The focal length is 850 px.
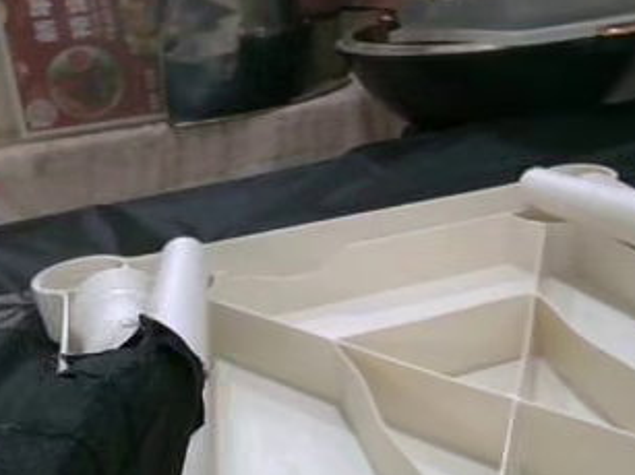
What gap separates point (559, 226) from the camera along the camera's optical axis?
46.1 centimetres

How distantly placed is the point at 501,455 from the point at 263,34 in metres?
0.920

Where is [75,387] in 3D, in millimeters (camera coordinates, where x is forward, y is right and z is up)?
(85, -23, -15)

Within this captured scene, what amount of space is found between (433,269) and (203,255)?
130 mm

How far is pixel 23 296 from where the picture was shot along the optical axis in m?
0.562

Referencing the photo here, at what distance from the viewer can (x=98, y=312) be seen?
0.434 metres

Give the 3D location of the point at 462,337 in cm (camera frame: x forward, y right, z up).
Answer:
(38.0, 6.7, -4.6)

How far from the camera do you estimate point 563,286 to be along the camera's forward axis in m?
0.436

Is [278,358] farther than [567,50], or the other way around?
[567,50]

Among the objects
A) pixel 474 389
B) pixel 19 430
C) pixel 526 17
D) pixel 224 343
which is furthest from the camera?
pixel 526 17

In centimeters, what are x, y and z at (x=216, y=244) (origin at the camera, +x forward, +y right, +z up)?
(51.4, -5.9, -0.5)

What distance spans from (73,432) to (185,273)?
366 mm

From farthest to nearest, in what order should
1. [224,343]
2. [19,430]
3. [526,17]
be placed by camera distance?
[526,17] > [224,343] > [19,430]

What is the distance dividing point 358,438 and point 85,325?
16.6 centimetres

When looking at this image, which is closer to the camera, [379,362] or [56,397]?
[56,397]

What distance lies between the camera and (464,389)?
32.4 cm

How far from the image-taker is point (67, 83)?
1.092m

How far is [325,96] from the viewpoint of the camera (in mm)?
1174

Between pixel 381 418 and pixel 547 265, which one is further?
pixel 547 265

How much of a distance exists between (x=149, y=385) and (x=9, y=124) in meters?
1.092

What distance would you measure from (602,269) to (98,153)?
79.0 cm

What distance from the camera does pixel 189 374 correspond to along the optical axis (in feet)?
0.341

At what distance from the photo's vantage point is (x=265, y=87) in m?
1.147
